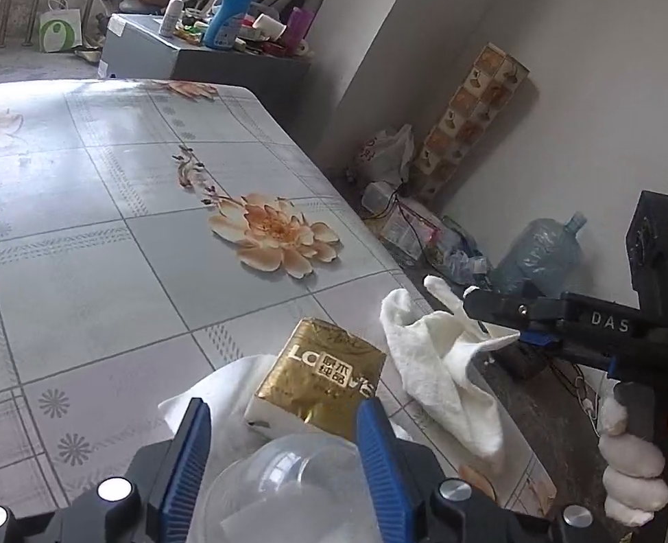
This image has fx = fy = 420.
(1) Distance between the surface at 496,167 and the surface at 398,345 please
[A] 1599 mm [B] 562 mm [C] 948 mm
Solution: [A] 1599 mm
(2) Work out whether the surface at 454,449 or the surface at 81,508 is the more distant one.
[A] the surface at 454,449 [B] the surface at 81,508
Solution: [A] the surface at 454,449
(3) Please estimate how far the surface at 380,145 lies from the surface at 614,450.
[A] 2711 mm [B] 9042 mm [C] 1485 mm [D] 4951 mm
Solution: [C] 1485 mm
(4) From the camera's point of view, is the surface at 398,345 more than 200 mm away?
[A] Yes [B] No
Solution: [A] Yes
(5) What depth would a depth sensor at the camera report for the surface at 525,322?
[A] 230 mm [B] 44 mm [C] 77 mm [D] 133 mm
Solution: [A] 230 mm
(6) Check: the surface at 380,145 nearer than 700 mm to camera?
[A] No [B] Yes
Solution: [A] No
